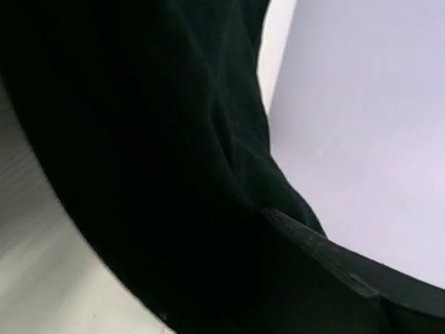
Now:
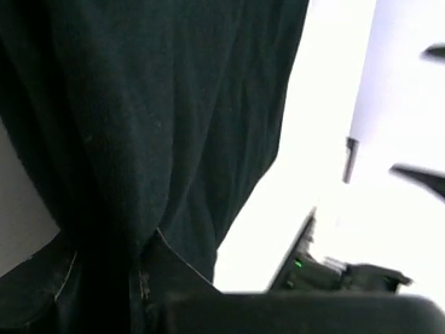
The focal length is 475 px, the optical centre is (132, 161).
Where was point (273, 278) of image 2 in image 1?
hidden
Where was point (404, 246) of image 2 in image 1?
hidden
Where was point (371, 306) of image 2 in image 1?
on the gripper
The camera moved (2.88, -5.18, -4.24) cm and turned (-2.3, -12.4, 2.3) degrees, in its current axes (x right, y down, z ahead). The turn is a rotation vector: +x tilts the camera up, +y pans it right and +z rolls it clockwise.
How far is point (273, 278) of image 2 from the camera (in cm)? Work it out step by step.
In image 1: hidden, so can't triangulate
Estimated depth ≈ 62.8 cm
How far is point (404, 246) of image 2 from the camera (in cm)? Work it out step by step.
In image 1: hidden, so can't triangulate
Estimated depth ≈ 89.3 cm
